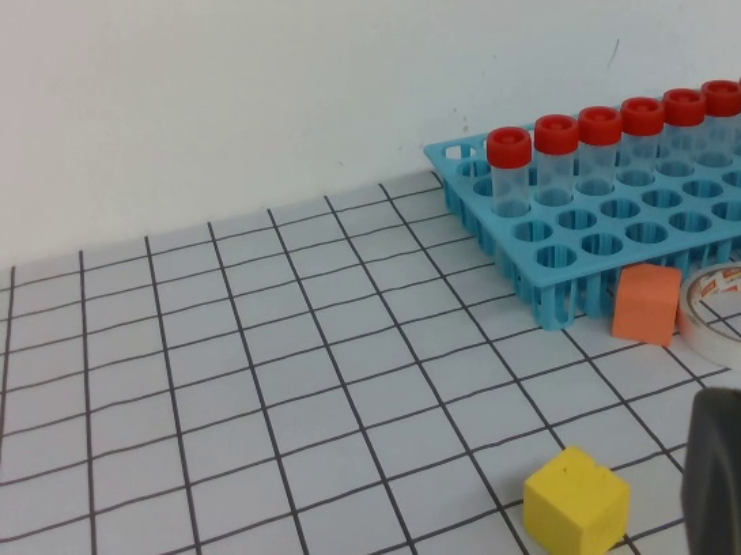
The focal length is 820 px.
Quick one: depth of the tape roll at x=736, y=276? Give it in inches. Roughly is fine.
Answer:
21 inches.
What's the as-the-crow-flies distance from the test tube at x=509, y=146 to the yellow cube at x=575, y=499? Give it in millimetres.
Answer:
234 millimetres.
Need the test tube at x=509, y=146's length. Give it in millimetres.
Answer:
58 millimetres.
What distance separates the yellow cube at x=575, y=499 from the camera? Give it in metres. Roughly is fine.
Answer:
0.36 metres.
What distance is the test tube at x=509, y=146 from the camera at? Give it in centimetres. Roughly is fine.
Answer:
52 centimetres.
